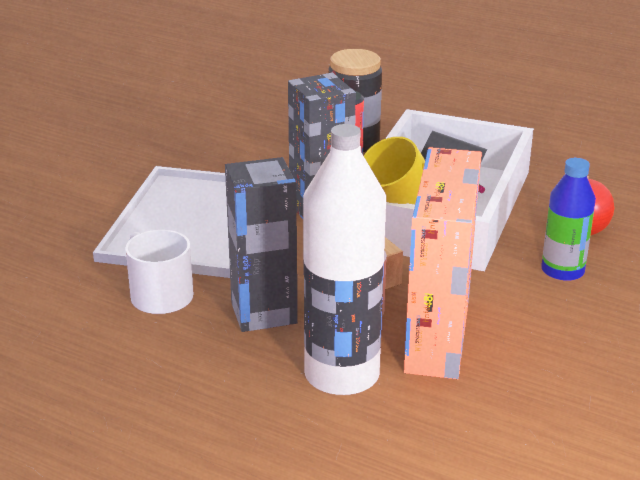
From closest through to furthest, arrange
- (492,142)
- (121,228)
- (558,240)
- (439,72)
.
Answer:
(558,240) < (121,228) < (492,142) < (439,72)

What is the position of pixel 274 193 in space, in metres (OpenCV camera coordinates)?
(-0.052, -0.053, 1.276)

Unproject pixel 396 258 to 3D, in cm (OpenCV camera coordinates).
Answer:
(9.8, 2.4, 142.9)

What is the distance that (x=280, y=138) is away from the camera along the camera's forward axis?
182.4cm

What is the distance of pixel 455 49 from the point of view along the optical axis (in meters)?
2.158

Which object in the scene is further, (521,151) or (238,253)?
(521,151)

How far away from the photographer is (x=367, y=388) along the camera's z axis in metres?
1.272

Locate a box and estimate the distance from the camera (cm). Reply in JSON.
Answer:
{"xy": [441, 262], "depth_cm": 120.9}

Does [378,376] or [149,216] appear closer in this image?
[378,376]

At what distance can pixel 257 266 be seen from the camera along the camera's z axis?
52.02 inches

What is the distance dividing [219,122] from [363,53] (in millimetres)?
286

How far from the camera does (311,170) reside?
1.533 m

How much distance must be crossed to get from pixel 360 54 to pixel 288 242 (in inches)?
20.86

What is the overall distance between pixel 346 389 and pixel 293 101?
45.6 centimetres

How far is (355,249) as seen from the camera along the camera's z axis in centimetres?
116.4

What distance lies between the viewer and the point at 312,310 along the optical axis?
1223 mm

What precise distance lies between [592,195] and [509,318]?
19.2 centimetres

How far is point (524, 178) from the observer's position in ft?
5.555
